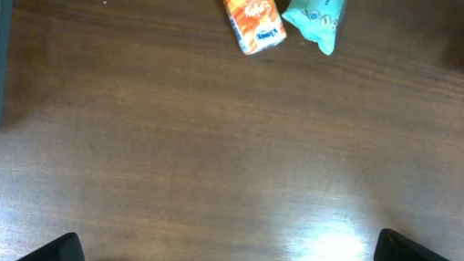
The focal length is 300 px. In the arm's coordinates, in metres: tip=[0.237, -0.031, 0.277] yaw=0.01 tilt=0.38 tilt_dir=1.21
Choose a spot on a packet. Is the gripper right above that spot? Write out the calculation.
Packet: at (314, 11)
Going straight down, the gripper lands at: (197, 146)
Error right in the picture ≈ 0.132 m
Error up in the picture ≈ 0.161 m
Picture right, in the arm's axes = (cos(yaw), sin(yaw)) = (cos(0.01), sin(0.01)) = (1.000, 0.010)
Picture up, in the arm's axes = (-sin(yaw), cos(yaw)) = (-0.010, 1.000)
Move = error right × picture right + error up × picture up = 0.132 × (1.000, 0.010) + 0.161 × (-0.010, 1.000) = (0.130, 0.162) m
Goal = tip + move = (0.237, -0.031) + (0.130, 0.162) = (0.367, 0.131) m
Length of the move = √(0.130² + 0.162²) = 0.208 m
Lined up (within 0.02 m)? 0.208 ≥ 0.02, so no
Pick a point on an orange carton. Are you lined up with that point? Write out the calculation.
Orange carton: at (250, 4)
Going straight down, the gripper lands at: (197, 146)
Error right in the picture ≈ 0.059 m
Error up in the picture ≈ 0.169 m
Picture right, in the arm's axes = (cos(yaw), sin(yaw)) = (cos(0.01), sin(0.01)) = (1.000, 0.010)
Picture up, in the arm's axes = (-sin(yaw), cos(yaw)) = (-0.010, 1.000)
Move = error right × picture right + error up × picture up = 0.059 × (1.000, 0.010) + 0.169 × (-0.010, 1.000) = (0.057, 0.170) m
Goal = tip + move = (0.237, -0.031) + (0.057, 0.170) = (0.294, 0.139) m
Length of the move = √(0.057² + 0.170²) = 0.179 m
Lined up (within 0.02 m)? 0.179 ≥ 0.02, so no
